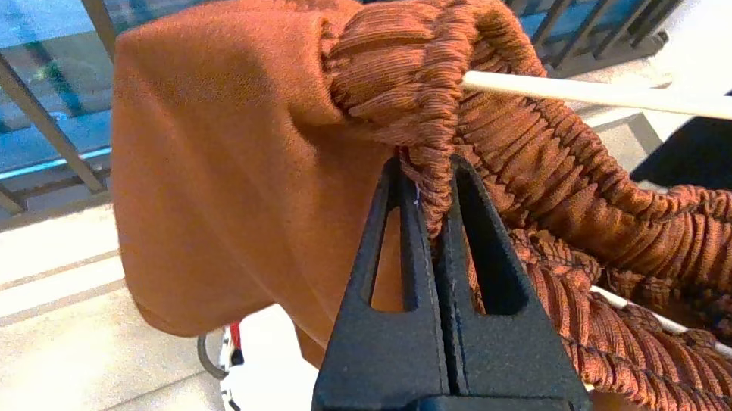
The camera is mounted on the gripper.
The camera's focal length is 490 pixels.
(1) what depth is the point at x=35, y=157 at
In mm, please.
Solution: 839 millimetres
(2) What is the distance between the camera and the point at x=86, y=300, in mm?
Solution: 1168 millimetres
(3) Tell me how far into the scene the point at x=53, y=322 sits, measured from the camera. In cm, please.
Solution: 114.4 centimetres
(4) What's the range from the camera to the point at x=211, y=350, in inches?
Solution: 34.7 inches
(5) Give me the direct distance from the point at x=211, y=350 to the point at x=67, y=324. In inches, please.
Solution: 19.2 inches
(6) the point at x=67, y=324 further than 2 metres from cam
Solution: no
